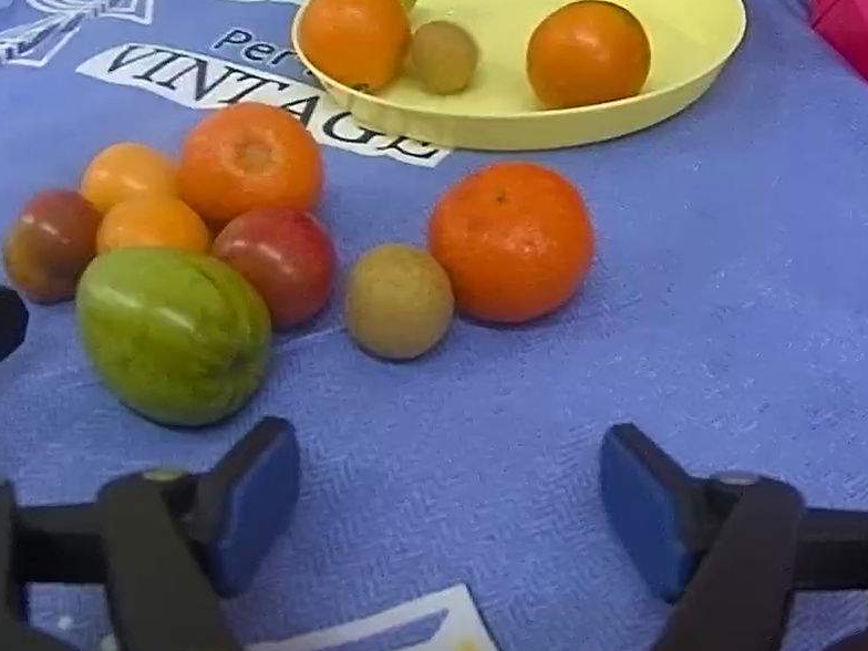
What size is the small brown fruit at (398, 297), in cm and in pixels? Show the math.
Actual span ≈ 2.8 cm
Edges: (398, 244), (398, 361)
Span in pixels = 361 - 244 = 117 px
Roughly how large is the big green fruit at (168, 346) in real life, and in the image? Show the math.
Actual span ≈ 4.0 cm
Edges: (156, 423), (184, 251)
Span in pixels = sqrt((184 - 156)^2 + (423 - 251)^2) = 174 px
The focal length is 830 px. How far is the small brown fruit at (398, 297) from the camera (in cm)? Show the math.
Distance from the camera = focal length * actual span / span in pixels = 830 * 2.8 / 117 = 19.9 cm
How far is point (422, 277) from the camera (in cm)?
19.6
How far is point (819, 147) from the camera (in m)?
0.28
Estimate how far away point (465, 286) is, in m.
0.20
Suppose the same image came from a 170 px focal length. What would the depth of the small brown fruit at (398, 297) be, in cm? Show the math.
Distance from the camera = focal length * actual span / span in pixels = 170 * 2.8 / 117 = 4.1 cm
